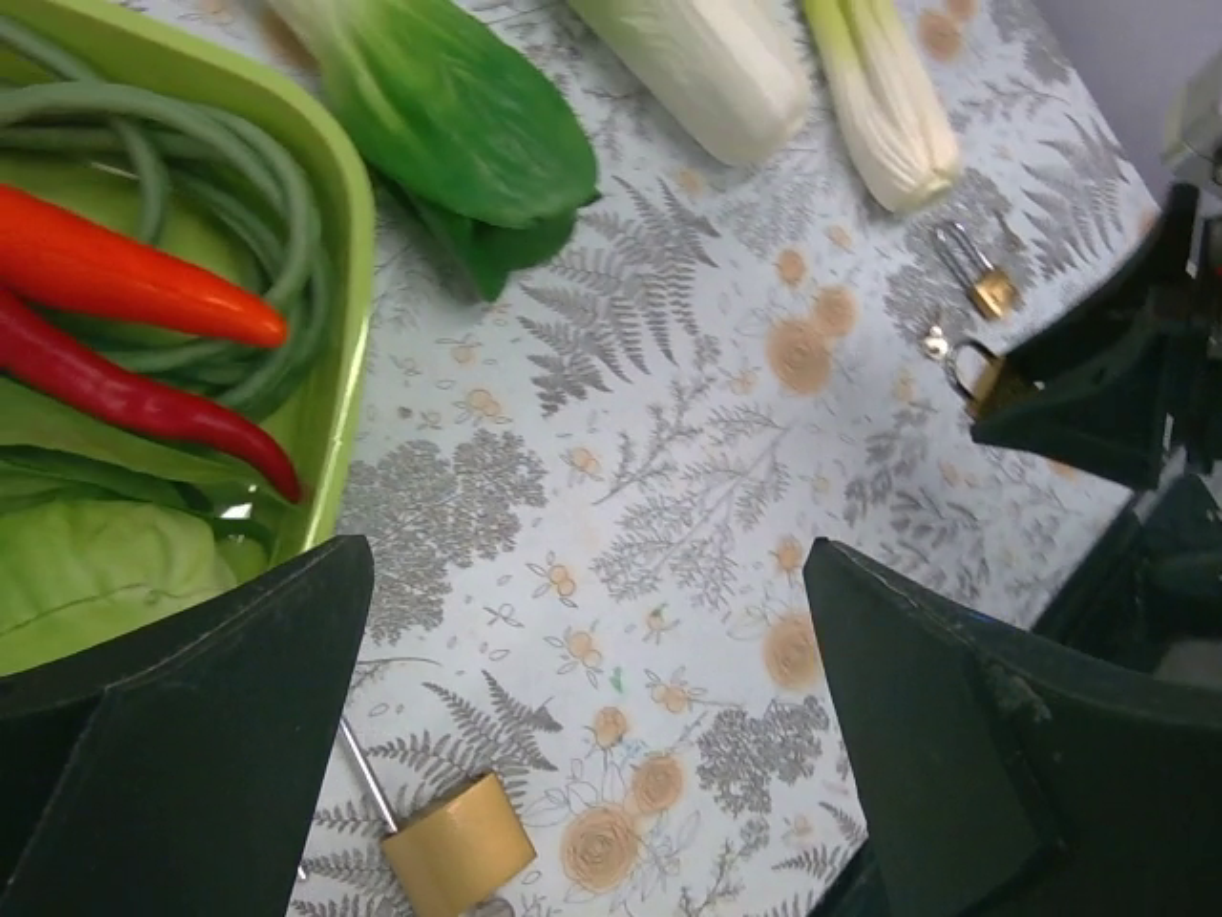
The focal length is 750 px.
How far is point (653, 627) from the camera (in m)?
0.390
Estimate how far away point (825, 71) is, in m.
0.473
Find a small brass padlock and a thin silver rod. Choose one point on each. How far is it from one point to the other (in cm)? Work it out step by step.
Small brass padlock: pixel (990, 287), depth ≈ 49.6 cm
Thin silver rod: pixel (375, 797), depth ≈ 33.0 cm
Offset across the image ≈ 44.8 cm
Depth offset = 49.6 - 33.0 = 16.6 cm
Distance = sqrt(offset across the image^2 + depth offset^2) = sqrt(44.8^2 + 16.6^2) = 47.8 cm
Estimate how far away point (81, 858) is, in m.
0.068
